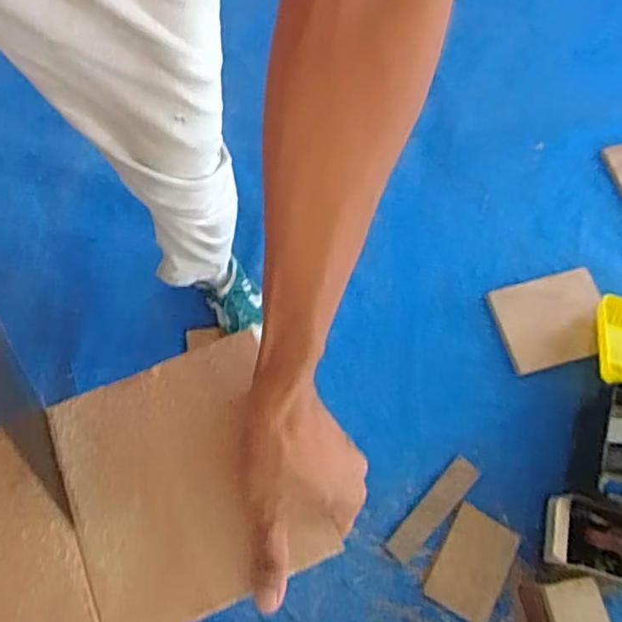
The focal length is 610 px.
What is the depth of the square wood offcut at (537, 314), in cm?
119.4
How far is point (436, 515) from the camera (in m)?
1.096
